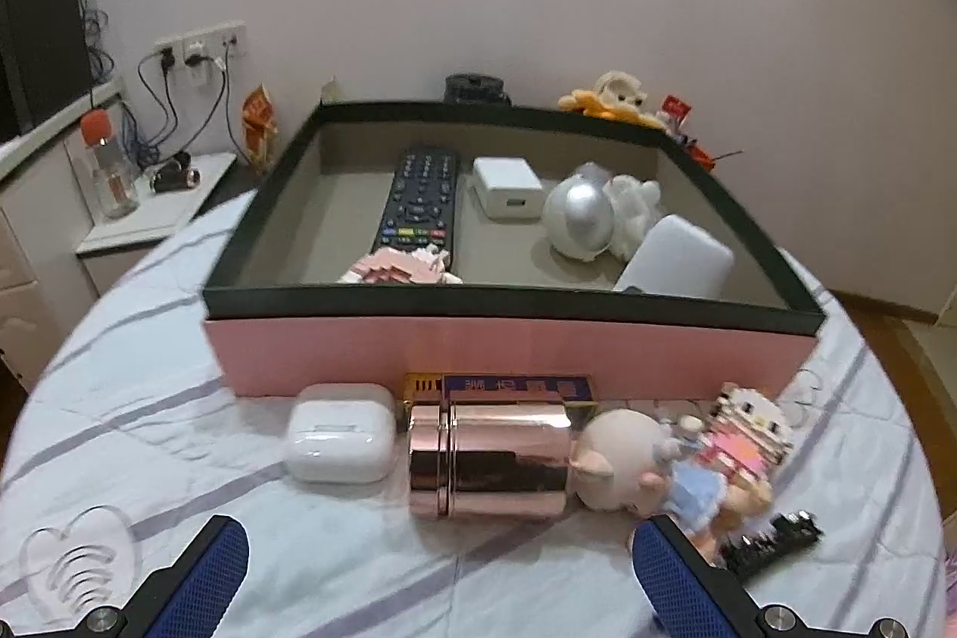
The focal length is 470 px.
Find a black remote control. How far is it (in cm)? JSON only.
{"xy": [419, 209], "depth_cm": 26.6}
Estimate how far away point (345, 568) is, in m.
0.151
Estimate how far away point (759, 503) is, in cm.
14.4
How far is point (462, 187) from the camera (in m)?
0.318
